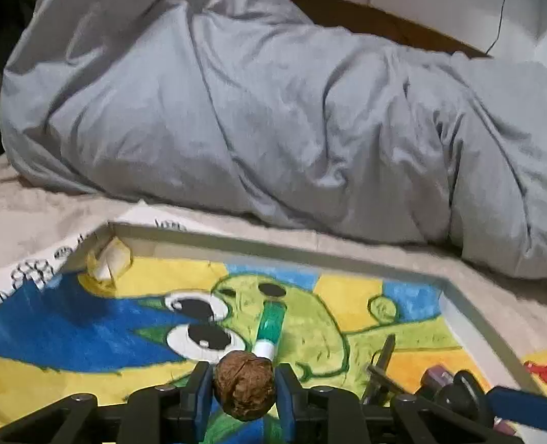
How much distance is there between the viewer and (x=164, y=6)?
61.8 cm

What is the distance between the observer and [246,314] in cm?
29.4

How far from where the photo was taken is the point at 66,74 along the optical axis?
49.2 cm

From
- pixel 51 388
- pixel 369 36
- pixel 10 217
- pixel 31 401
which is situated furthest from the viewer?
pixel 369 36

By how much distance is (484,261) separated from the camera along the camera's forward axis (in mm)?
506

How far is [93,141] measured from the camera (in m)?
0.48

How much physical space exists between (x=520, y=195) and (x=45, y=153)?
67.3 centimetres

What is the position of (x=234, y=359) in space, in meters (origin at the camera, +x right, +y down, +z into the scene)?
(-0.014, 0.052, 0.137)

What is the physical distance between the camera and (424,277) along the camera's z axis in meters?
0.38

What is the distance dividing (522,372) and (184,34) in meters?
0.64

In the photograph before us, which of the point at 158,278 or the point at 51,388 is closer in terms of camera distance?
the point at 51,388

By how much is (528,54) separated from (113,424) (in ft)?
5.43

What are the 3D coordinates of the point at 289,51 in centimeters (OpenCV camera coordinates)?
(2.9, -27.6, 57.2)

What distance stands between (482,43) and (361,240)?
3.622ft

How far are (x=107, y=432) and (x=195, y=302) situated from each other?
0.22m

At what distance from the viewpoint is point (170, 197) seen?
1.655 feet

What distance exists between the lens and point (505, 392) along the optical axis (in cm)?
16.9

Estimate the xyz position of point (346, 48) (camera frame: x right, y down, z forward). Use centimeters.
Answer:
(12.6, -29.8, 59.4)

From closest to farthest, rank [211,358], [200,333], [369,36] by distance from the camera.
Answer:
1. [211,358]
2. [200,333]
3. [369,36]

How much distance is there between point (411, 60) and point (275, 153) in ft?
1.40

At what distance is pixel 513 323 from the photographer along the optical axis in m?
0.37

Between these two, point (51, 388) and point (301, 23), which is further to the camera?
point (301, 23)

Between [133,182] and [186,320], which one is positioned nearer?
[186,320]
